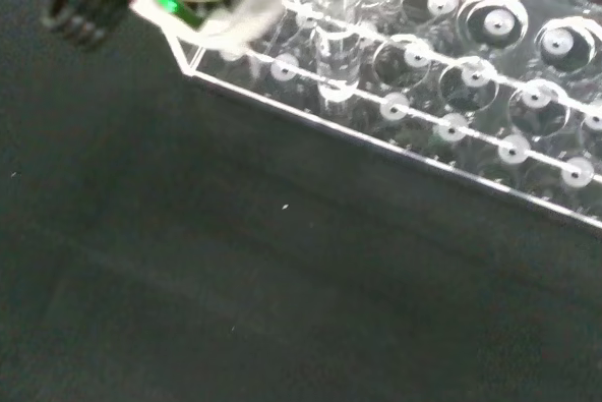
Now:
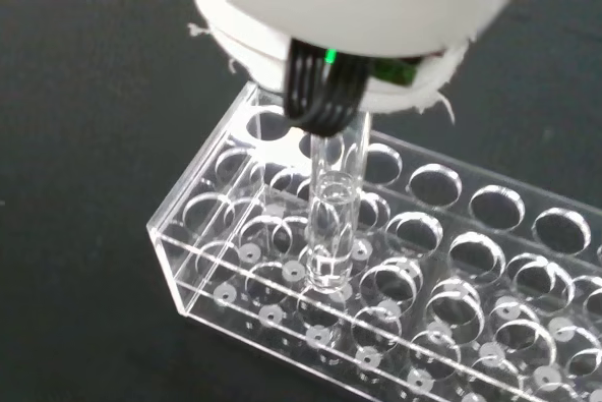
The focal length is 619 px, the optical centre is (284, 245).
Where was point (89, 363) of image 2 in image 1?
[94, 128]
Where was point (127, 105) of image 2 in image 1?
out of view
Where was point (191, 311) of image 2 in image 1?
[197, 69]
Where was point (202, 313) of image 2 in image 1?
[209, 71]
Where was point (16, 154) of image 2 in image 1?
out of view
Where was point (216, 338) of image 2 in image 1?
[225, 96]
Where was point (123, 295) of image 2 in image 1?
[122, 55]
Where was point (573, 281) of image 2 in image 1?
out of view
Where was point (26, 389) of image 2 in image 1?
[33, 155]
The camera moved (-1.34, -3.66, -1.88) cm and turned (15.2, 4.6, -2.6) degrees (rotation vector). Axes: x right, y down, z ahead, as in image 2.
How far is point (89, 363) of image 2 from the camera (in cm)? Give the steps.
Match in image 1: (94, 128)
Lens distortion: small
Without the rotation = (94, 128) rotated by (-15.2, -4.6, 2.6) degrees = (43, 283)
Shift in y = 283 - 363 = -80 px
Pixels from centre = 283 - 245 = 38 px
Depth = (focal length * move down - pixels from centre * move ahead) / shift = (619 * (-3.66) - 38 * (-1.88)) / (-80) = (-2265.54 - (-71.44)) / (-80) = -2194.1 / (-80) = 27.4 cm
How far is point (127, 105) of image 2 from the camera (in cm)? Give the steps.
Match in image 1: out of view, so can't triangulate
Estimated depth ≈ 35.2 cm
